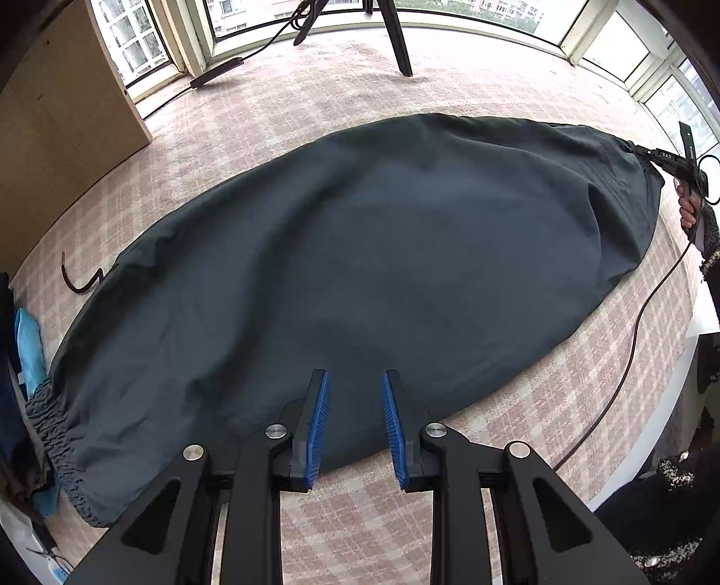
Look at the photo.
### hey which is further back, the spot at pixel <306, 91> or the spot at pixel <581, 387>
The spot at pixel <306, 91>

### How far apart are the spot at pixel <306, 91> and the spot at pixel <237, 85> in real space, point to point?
~0.099 m

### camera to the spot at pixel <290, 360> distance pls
~0.185 m

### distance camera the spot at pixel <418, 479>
~0.064 m

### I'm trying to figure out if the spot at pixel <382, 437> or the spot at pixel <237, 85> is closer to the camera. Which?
The spot at pixel <382, 437>

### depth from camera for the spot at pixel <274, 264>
~0.194 m

